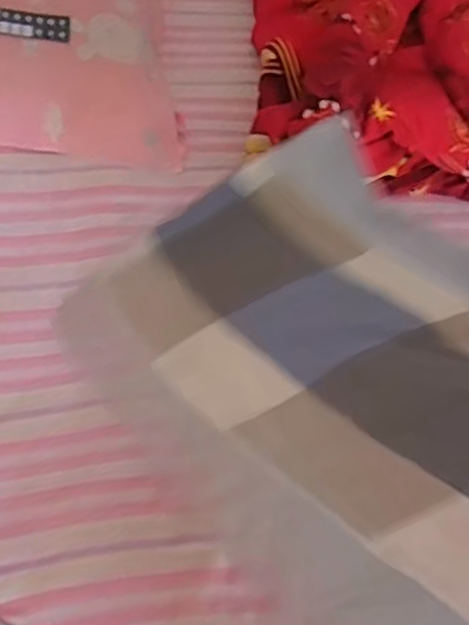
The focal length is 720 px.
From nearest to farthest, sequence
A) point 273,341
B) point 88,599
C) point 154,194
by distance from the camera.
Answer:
point 273,341 < point 88,599 < point 154,194

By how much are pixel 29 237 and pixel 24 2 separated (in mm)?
448

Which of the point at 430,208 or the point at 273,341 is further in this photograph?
the point at 430,208

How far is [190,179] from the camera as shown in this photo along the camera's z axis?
3.686 ft

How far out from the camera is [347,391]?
634 millimetres

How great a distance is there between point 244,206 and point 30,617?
52.1 cm

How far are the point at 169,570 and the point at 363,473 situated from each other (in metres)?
0.39

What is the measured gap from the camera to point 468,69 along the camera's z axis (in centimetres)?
103.6

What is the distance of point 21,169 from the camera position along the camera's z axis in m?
1.06

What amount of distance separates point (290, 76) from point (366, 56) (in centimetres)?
12.1

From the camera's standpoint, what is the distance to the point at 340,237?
0.78 metres

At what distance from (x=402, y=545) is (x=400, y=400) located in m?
0.16

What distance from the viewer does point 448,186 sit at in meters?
1.10

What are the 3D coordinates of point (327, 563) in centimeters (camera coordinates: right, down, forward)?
(6.1, 16.4, 49.5)

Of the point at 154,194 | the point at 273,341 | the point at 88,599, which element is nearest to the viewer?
the point at 273,341

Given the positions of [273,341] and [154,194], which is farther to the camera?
[154,194]

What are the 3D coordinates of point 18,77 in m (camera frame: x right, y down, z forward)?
(-0.329, -0.359, 1.069)

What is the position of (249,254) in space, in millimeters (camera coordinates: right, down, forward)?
(18, -72, 890)

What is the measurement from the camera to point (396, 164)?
109.6 centimetres

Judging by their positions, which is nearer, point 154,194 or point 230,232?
point 230,232

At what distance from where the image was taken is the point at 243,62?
123.3cm

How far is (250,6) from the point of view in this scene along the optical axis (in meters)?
1.28

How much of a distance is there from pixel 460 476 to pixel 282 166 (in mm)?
399
